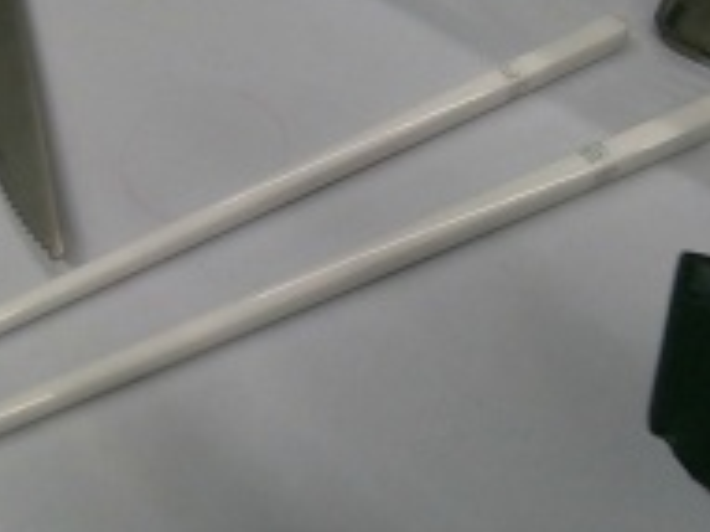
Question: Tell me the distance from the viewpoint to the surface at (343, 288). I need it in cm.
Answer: About 16.6 cm.

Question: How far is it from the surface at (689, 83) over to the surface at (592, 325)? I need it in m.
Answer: About 0.067 m.

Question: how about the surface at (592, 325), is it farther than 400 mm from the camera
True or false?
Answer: False.

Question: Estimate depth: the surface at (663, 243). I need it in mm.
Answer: About 172 mm.

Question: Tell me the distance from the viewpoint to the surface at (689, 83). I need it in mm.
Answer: About 193 mm.

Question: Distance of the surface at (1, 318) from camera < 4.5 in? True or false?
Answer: False.

